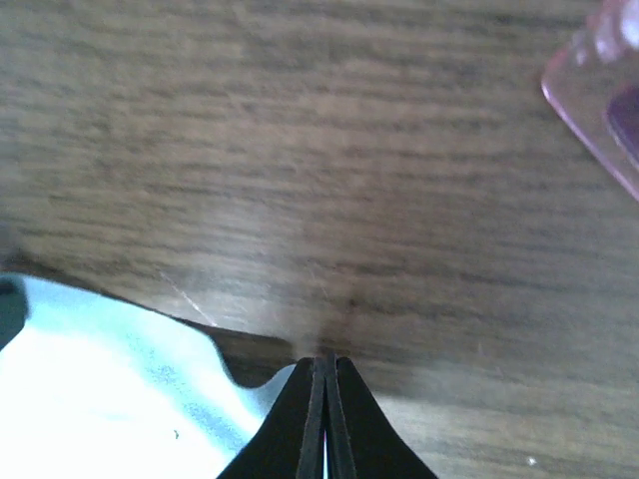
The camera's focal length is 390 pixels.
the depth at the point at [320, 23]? 8.1 centimetres.
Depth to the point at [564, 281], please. 8.9 centimetres.
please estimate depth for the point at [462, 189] 8.6 centimetres.
